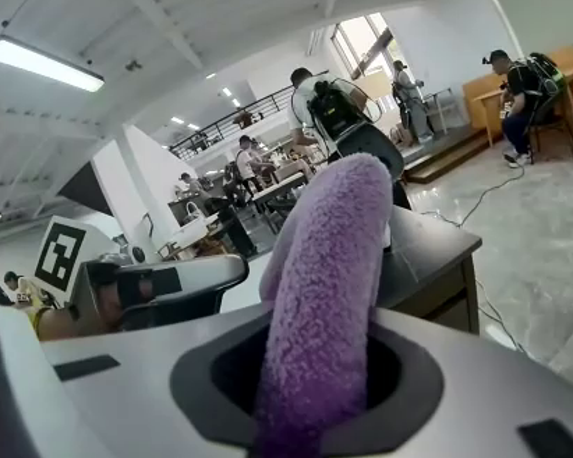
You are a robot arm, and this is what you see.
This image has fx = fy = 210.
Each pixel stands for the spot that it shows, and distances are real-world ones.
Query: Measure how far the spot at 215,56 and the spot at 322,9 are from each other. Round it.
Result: 1.7 m.
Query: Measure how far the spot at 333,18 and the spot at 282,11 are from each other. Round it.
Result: 0.8 m.
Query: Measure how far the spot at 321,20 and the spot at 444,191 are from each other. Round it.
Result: 3.0 m.
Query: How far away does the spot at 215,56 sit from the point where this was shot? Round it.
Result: 2.3 m.
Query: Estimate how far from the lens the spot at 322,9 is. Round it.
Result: 2.0 m.
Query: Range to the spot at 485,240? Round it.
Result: 1.1 m.
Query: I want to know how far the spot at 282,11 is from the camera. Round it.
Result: 2.0 m.
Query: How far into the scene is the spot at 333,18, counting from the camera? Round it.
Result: 2.1 m.
